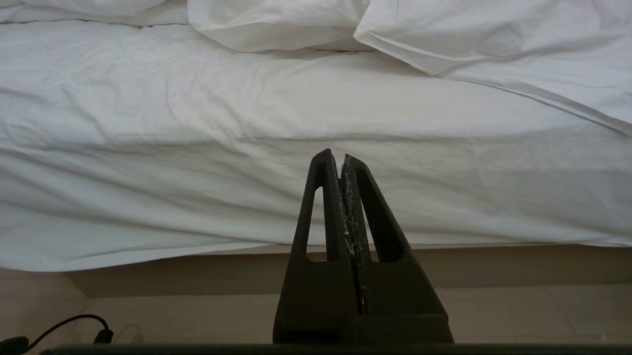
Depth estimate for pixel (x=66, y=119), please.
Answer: 0.447 meters
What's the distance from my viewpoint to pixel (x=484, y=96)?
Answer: 0.453 meters
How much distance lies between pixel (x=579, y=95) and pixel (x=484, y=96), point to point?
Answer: 0.117 meters
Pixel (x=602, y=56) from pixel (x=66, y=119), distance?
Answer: 0.769 meters
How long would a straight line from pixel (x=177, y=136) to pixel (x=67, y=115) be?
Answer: 0.163 meters
